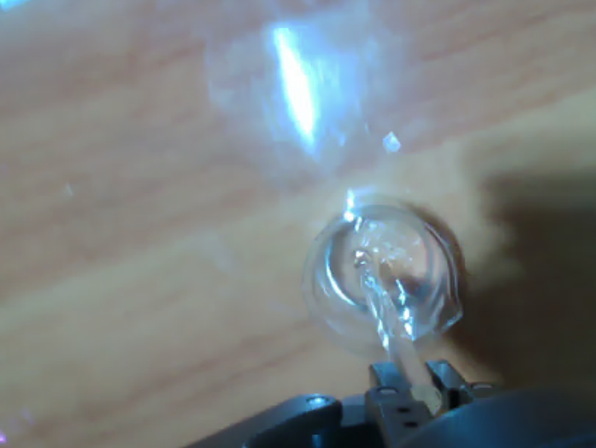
In terms of distance to the camera, between the spot at column 421, row 75 and the spot at column 12, row 342 the larger belongs to the spot at column 12, row 342.
The spot at column 483, row 361 has a depth from the camera of 39.8 centimeters.
The camera is separated from the spot at column 93, row 298 by 42.6 centimeters.
